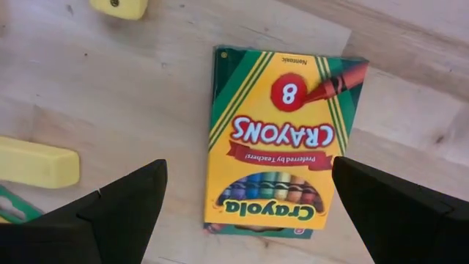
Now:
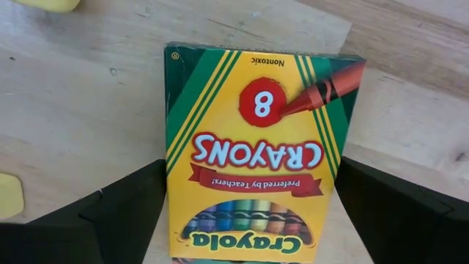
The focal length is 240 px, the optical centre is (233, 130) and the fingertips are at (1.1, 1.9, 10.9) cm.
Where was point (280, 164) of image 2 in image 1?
[300, 142]
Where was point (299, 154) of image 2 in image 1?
[315, 134]
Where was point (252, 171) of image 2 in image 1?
[278, 148]
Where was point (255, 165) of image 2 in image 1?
[280, 143]
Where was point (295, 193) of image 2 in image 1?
[311, 167]
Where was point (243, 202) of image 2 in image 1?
[269, 174]
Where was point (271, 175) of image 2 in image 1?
[293, 151]
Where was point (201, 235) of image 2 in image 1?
[233, 203]
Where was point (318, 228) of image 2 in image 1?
[328, 198]
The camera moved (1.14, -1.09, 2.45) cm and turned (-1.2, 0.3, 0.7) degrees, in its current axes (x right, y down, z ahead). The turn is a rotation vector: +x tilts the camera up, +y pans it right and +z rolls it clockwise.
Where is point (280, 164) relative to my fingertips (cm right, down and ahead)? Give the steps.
Match in image 1: (300, 142)
Lens distortion: small
Corrected for the turn = (300, 142) rotated by (1.2, -0.3, -0.7) degrees = (299, 136)
Disparity in y = 136 - 164 = -28 px
Pixels from centre = 136 - 130 = 6 px
Depth = (focal length · move down - pixels from centre · move ahead) / disparity = (240 · (-1.09) - 6 · 2.45) / (-28) = (-261.6 - 14.7) / (-28) = -276.3 / (-28) = 9.9 cm
Right of the camera = (x - centre x) · depth / focal length = (280 - 233) · 9.9 / 240 = 1.9 cm
Down from the camera = (y - centre y) · depth / focal length = (164 - 130) · 9.9 / 240 = 1.4 cm
Offset = (right, down, depth) - fingertips = (1.9, 1.4, 9.9) - (1.1, 1.9, 10.9) = (0.8, -0.5, -1.0) cm
If I closed now, would that point be between the fingertips? yes
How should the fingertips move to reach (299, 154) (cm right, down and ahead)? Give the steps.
Match in image 1: (315, 134)
Lens distortion: small
Corrected for the turn = (315, 134) rotated by (1.2, -0.3, -0.7) degrees = (314, 128)
Disparity in y = 128 - 154 = -26 px
Pixels from centre = 128 - 130 = -2 px
Depth = (focal length · move down - pixels from centre · move ahead) / disparity = (240 · (-1.09) - (-2) · 2.45) / (-26) = (-261.6 - (-4.9)) / (-26) = -256.7 / (-26) = 9.9 cm
Right of the camera = (x - centre x) · depth / focal length = (299 - 233) · 9.9 / 240 = 2.7 cm
Down from the camera = (y - centre y) · depth / focal length = (154 - 130) · 9.9 / 240 = 1.0 cm
Offset = (right, down, depth) - fingertips = (2.7, 1.0, 9.9) - (1.1, 1.9, 10.9) = (1.6, -0.9, -1.0) cm
If I closed now, would that point be between the fingertips? maybe
